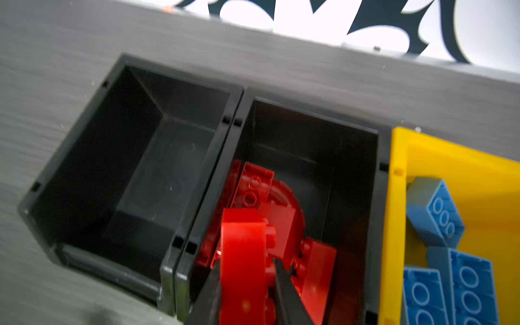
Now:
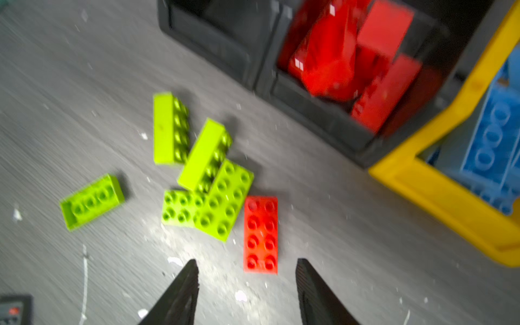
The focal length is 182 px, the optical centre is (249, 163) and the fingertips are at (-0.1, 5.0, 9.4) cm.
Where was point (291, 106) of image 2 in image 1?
out of view
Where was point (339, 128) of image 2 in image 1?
out of view
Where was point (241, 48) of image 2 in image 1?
[150, 285]
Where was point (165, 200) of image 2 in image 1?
out of view
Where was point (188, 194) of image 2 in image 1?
out of view
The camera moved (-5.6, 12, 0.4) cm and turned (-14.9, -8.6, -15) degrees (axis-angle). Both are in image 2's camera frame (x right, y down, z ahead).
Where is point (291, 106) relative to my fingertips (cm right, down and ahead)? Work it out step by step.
In image 1: out of view, so can't triangulate
Depth by eye ≈ 16.1 cm
Right of the camera ≈ 3.7 cm
Down from the camera ≈ -4.8 cm
From the fingertips = (right, down, depth) - fingertips = (3.7, -4.8, 16.1) - (-0.1, 5.0, 9.4) = (3.8, -9.8, 6.7) cm
Is that point where the fingertips would close? no
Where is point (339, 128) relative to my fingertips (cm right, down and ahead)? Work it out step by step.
In image 1: out of view, so can't triangulate
Depth by eye ≈ 15.1 cm
Right of the camera ≈ 7.5 cm
Down from the camera ≈ -2.7 cm
From the fingertips = (right, down, depth) - fingertips = (7.5, -2.7, 15.1) - (-0.1, 5.0, 9.4) = (7.6, -7.7, 5.7) cm
Is that point where the fingertips would close? no
